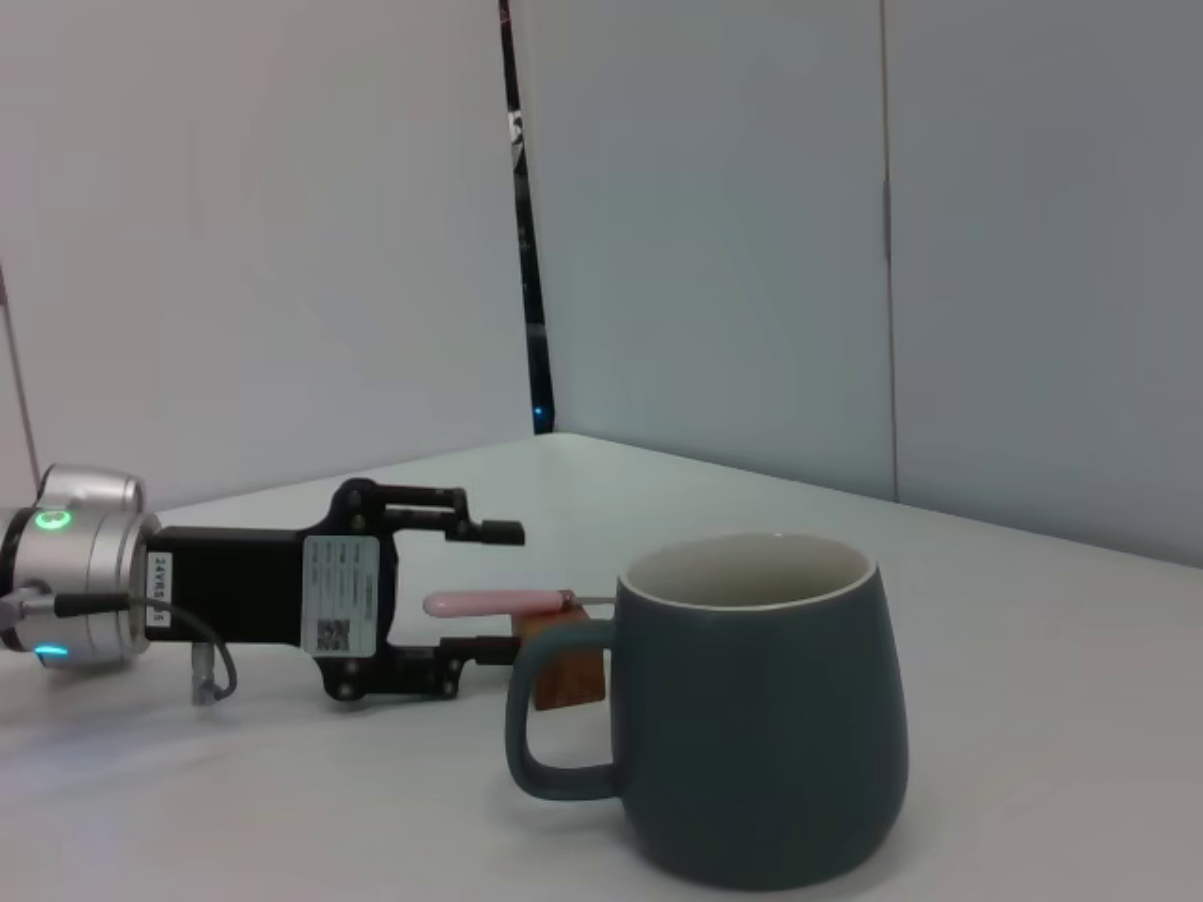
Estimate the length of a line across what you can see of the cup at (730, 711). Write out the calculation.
Physical size ~ 12.0 cm
Edges: (506, 711), (903, 711)
Apparent size = 903 - 506 = 397 px
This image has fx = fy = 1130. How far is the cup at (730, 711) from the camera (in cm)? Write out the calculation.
Depth = focal length * physical size / apparent size = 1130 * 12.0 / 397 = 34.2 cm
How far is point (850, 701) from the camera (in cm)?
32.4
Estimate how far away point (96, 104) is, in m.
0.803
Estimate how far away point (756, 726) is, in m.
0.321
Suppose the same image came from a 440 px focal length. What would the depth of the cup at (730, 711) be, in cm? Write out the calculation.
Depth = focal length * physical size / apparent size = 440 * 12.0 / 397 = 13.3 cm
